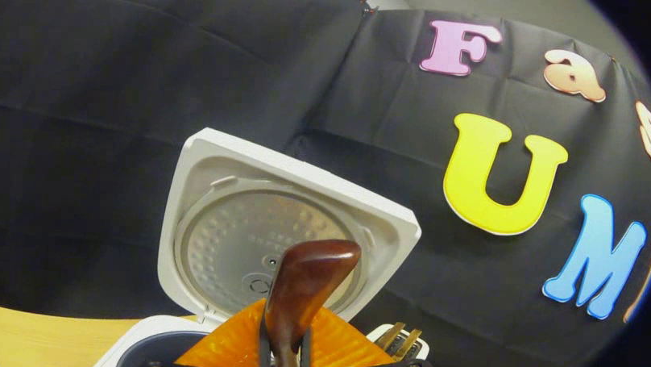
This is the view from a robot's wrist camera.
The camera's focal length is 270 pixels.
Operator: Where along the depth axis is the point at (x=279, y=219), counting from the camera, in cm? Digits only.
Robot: 21.7
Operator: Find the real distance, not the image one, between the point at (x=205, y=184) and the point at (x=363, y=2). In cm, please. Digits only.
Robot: 158.2
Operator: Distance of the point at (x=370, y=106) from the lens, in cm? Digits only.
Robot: 90.2
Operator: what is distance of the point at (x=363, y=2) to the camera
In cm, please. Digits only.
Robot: 115.4
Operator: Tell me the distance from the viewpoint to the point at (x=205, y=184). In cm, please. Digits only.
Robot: 19.9
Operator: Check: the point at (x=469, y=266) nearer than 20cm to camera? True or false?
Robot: False
